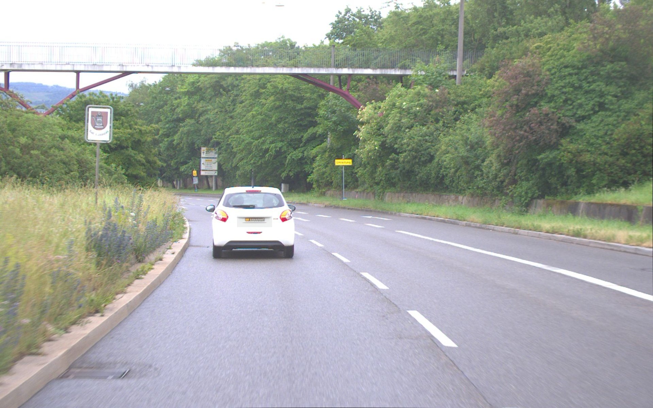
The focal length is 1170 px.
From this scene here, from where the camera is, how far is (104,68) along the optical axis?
66.3m

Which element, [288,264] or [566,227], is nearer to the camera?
[288,264]

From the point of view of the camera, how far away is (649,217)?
1235 inches

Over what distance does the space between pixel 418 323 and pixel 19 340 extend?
18.2ft

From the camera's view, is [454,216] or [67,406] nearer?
[67,406]

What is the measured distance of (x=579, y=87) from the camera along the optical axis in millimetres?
39478

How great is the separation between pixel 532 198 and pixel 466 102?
16.1 meters

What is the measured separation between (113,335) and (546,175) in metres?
31.6

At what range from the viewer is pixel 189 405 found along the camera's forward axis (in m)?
8.17

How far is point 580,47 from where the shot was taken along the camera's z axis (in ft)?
160

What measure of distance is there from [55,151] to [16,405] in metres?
31.5

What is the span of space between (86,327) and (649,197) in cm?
2419

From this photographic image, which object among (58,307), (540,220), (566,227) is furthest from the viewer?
(540,220)

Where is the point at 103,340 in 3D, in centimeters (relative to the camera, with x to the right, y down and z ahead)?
(-207, 131, 1090)

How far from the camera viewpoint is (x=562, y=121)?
38790 mm

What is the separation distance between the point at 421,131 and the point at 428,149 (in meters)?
2.72

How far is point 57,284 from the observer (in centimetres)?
1156

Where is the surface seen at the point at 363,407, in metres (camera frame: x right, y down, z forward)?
(0.27, 1.44, 8.14)

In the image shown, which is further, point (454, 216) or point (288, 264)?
point (454, 216)

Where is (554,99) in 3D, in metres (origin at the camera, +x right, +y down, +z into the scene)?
(7.88, -3.42, 39.82)

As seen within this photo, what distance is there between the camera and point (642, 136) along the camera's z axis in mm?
36692

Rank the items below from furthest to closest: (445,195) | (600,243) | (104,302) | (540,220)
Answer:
(445,195), (540,220), (600,243), (104,302)

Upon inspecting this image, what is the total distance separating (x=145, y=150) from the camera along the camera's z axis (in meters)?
49.7
